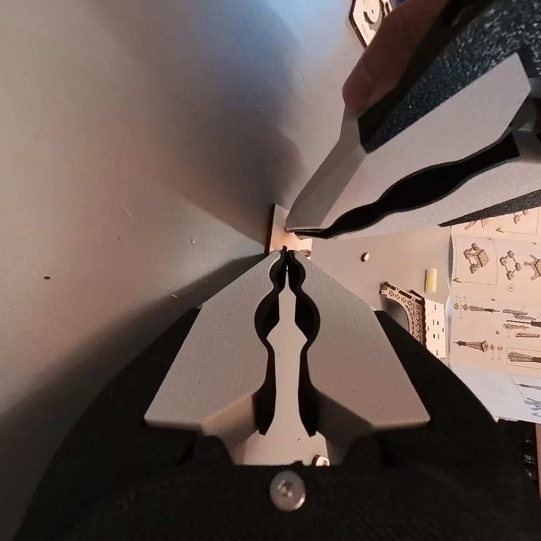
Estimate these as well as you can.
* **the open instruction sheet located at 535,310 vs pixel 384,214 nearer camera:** pixel 384,214
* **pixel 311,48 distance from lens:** 198 mm
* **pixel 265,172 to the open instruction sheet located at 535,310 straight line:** 376 mm
